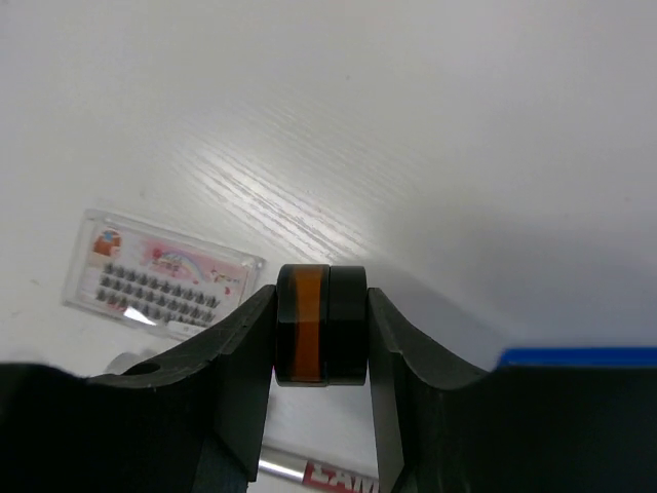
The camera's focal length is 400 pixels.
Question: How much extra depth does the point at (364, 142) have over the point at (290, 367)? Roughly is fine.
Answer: The point at (364, 142) is 4 inches farther back.

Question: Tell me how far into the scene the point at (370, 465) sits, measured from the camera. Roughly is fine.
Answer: That's 9 inches.

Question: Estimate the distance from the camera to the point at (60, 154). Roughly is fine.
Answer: Maybe 11 inches.

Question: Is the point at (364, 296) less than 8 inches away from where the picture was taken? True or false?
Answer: true

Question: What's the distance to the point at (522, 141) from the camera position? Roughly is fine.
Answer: Approximately 9 inches.

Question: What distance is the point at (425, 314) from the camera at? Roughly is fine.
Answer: Roughly 9 inches from the viewpoint.

